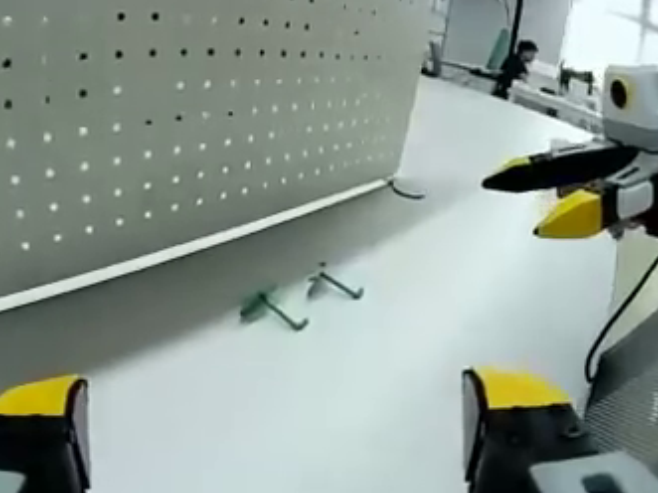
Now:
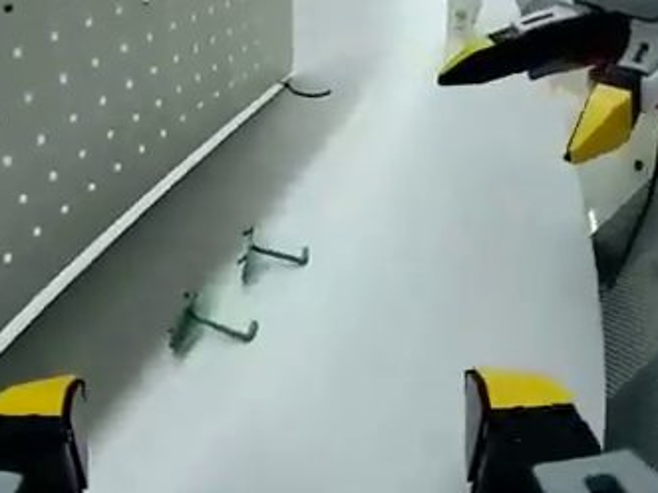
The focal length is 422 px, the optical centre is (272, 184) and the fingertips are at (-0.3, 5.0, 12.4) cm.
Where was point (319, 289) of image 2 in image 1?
[366, 317]
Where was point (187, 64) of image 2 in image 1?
[300, 140]
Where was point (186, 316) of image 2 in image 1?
[258, 298]
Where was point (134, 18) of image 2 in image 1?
[276, 91]
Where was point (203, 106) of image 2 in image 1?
[304, 177]
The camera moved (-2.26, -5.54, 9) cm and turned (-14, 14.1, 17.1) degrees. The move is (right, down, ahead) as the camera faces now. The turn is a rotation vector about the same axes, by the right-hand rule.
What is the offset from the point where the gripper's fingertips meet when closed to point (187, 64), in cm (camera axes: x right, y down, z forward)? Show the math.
In image 1: (300, 140)
Lens distortion: too large to triangulate
Estimated depth ≈ 32.1 cm
Right of the camera ≈ -6.7 cm
Down from the camera ≈ -9.5 cm
Offset = (right, down, depth) − fingertips = (-6.7, -9.5, 32.1) − (-0.3, 5.0, 12.4) = (-6.4, -14.5, 19.7) cm
Between the fingers? no
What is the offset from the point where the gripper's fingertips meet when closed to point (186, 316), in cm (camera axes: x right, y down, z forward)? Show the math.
In image 1: (258, 298)
Lens distortion: small
With the camera's turn undone = (258, 298) rotated by (14, -14.1, -17.1) degrees = (174, 210)
Disparity in y = 210 − 316 = -106 px
Pixels from centre = 210 − 184 = 26 px
Depth = (focal length × move down − pixels from centre × move ahead) ÷ disparity = (422 × (-5.54) − 26 × 9) ÷ (-106) = (-2337.88 − 234) ÷ (-106) = -2571.88 ÷ (-106) = 24.3 cm
Right of the camera ≈ -5.2 cm
Down from the camera ≈ 7.9 cm
Offset = (right, down, depth) − fingertips = (-5.2, 7.9, 24.3) − (-0.3, 5.0, 12.4) = (-4.9, 2.9, 11.9) cm
Between the fingers? no
